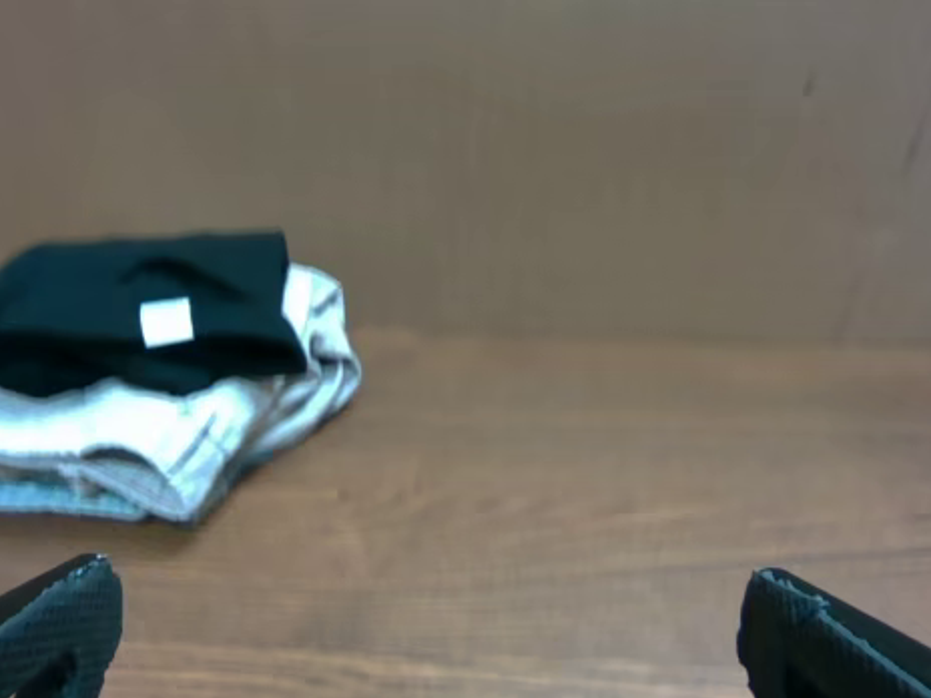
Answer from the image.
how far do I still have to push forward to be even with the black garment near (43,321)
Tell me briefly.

9.6 inches forward.

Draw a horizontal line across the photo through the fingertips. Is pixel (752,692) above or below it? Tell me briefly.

In the photo, pixel (752,692) is below the fingertips.

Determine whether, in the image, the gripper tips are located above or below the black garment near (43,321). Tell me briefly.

The gripper tips appear below the black garment near (43,321) in the image.

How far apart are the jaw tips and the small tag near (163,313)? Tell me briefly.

About 12.6 inches from the small tag near (163,313).

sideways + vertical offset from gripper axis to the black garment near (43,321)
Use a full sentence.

It's 8.1 inches to the left and 2.3 inches down in the gripper's frame.

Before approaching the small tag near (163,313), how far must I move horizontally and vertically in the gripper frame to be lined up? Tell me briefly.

It's 6.1 inches to the left and 2.6 inches down.

